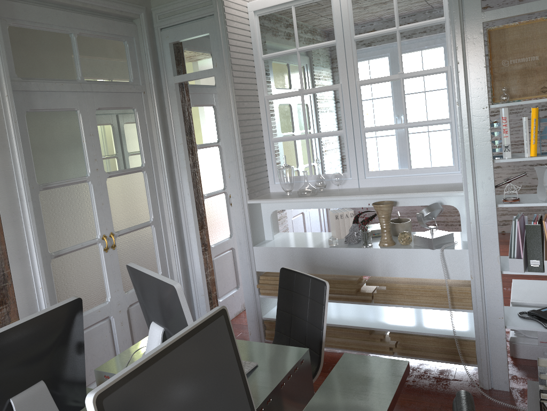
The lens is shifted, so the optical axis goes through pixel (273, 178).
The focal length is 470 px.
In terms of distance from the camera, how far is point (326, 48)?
3.38m

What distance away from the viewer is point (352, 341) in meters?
3.24

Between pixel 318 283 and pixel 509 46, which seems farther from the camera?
pixel 509 46

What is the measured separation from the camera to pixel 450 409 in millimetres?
2695

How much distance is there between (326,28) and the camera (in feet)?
11.0

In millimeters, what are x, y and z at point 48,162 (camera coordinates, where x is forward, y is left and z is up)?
(2836, 1347, 96)

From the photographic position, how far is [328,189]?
3.51 m

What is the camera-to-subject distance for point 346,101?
3344 millimetres

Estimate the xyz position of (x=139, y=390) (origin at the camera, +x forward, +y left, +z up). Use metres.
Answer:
(1.04, 0.29, -0.46)

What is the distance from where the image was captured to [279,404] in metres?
1.81

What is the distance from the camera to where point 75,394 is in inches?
63.6

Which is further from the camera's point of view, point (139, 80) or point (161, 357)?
point (139, 80)

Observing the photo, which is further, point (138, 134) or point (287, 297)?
point (138, 134)

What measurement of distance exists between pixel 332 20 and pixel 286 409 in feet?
8.29

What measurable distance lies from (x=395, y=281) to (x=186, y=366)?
2169mm

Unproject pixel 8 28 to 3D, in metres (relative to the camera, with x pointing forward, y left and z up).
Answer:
(2.67, 1.49, 0.85)

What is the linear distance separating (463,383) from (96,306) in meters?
2.38

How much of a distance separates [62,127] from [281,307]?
1.73 m

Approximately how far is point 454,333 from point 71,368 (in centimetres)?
227

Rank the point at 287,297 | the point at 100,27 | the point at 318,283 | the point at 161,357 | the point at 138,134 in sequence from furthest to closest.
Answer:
1. the point at 138,134
2. the point at 100,27
3. the point at 287,297
4. the point at 318,283
5. the point at 161,357

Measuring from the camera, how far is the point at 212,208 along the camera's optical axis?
168 inches

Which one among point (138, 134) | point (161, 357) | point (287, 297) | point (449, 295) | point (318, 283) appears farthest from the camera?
point (138, 134)

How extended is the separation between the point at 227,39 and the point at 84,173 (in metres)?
1.34
